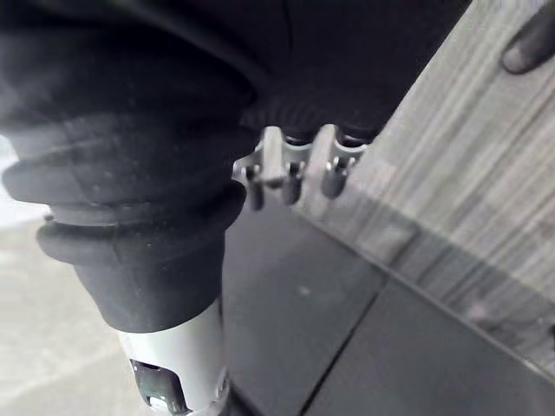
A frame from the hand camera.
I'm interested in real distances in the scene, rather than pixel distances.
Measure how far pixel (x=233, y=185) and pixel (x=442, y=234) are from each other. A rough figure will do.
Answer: Roughly 26 inches in a straight line.
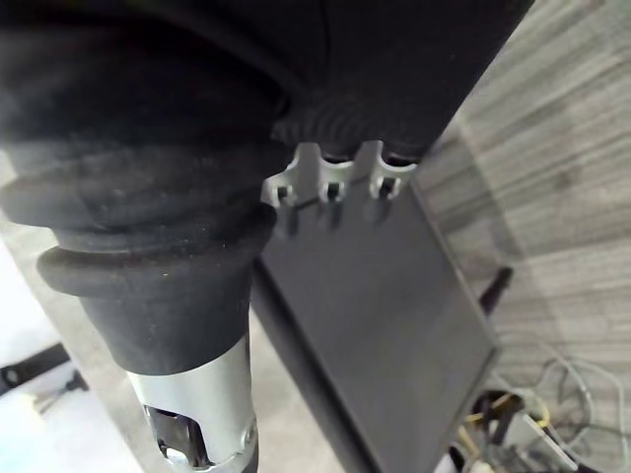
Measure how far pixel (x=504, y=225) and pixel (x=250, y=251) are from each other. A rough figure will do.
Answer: Roughly 28 inches in a straight line.
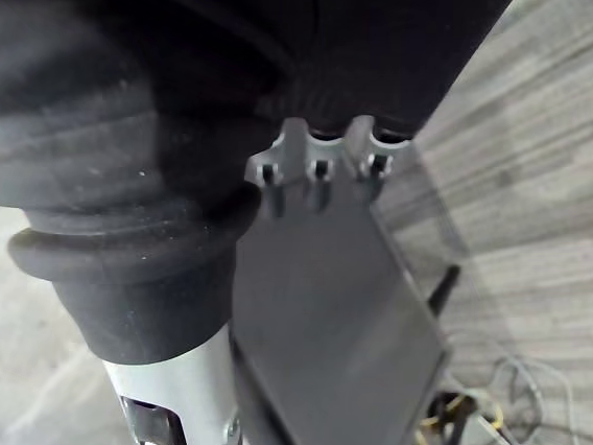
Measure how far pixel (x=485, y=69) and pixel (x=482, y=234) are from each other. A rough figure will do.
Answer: Roughly 12 inches in a straight line.
